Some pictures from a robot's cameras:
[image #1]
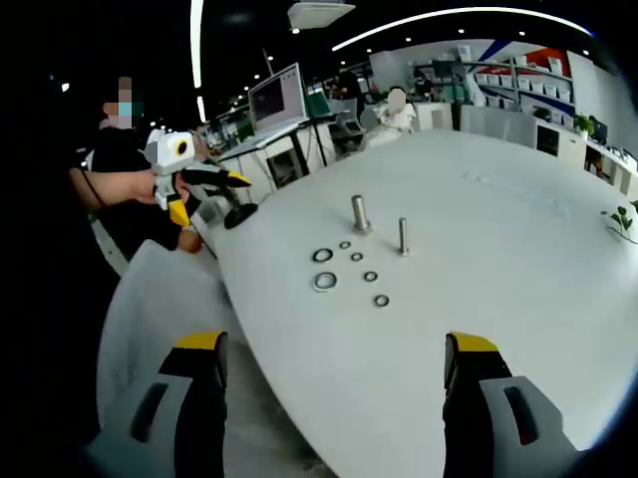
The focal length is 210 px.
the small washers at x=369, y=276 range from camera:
0.283 metres
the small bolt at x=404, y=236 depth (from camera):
0.272 metres
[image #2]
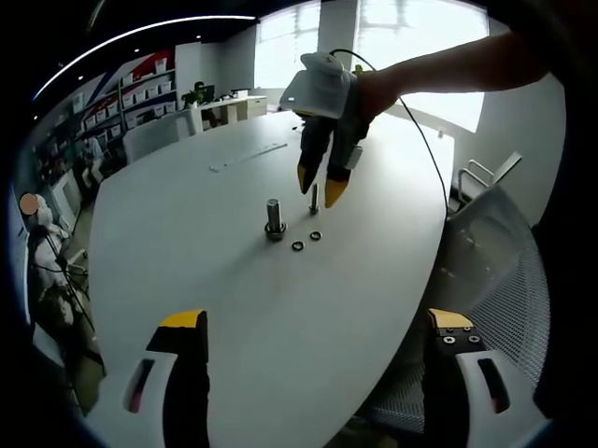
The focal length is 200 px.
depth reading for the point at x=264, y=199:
0.407 metres
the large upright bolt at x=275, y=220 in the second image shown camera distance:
0.300 metres
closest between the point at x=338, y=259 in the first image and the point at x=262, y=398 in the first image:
The point at x=262, y=398 in the first image
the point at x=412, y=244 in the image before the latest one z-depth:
0.307 metres
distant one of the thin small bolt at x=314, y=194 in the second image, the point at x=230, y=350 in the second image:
The thin small bolt at x=314, y=194 in the second image
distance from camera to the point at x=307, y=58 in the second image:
0.146 metres
